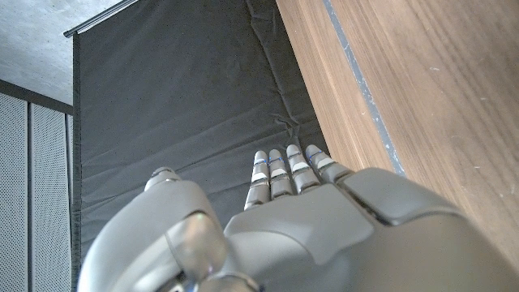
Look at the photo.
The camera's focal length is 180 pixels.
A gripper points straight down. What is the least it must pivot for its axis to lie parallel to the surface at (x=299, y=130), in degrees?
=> about 1 degree
